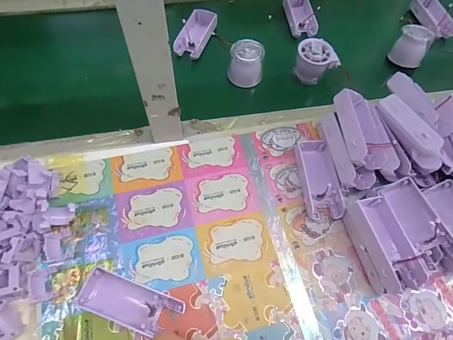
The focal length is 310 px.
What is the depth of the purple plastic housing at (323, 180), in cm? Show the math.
Opposite edges: (316, 140), (332, 218)
Physical size ~ 11.0 cm
Size in pixels = sqrt((332 - 316)**2 + (218 - 140)**2) = 80 px
Depth = focal length * physical size / size in pixels = 310 * 11.0 / 80 = 42.6 cm
